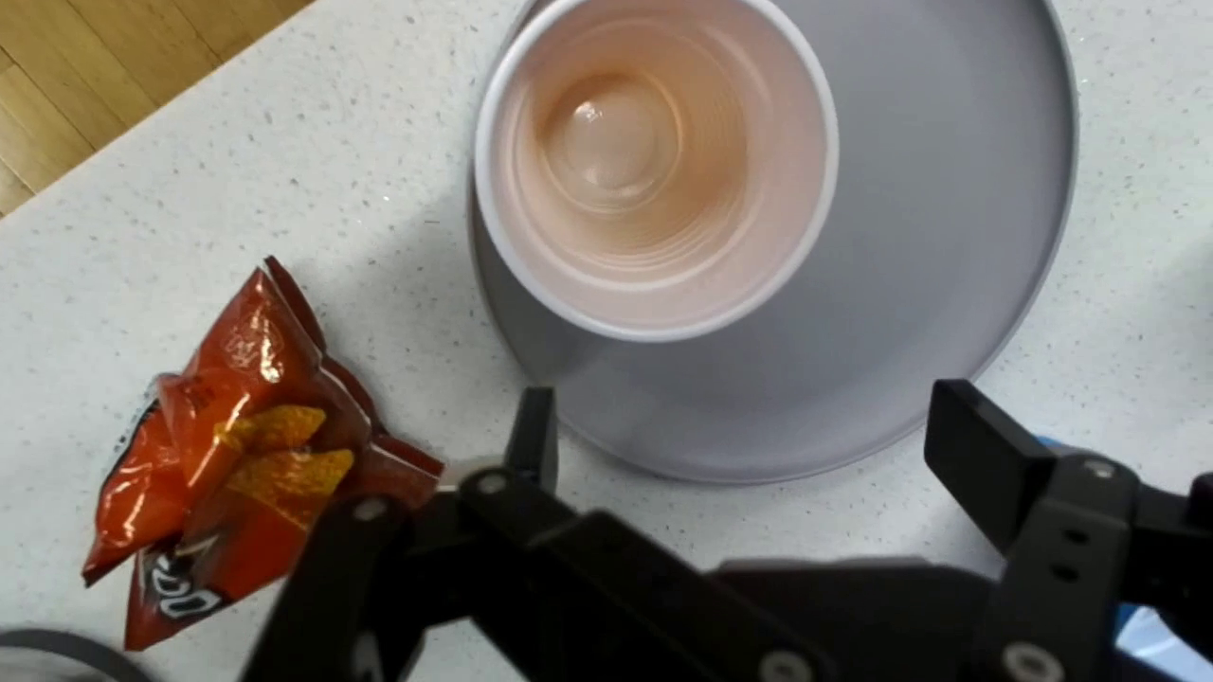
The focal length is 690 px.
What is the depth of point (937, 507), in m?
0.380
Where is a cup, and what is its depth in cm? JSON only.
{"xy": [659, 121], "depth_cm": 28.4}
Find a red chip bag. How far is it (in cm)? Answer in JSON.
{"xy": [262, 441], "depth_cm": 25.5}
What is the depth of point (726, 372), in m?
0.329
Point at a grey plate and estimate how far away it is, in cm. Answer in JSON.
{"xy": [764, 401], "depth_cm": 33.6}
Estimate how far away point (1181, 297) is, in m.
0.355
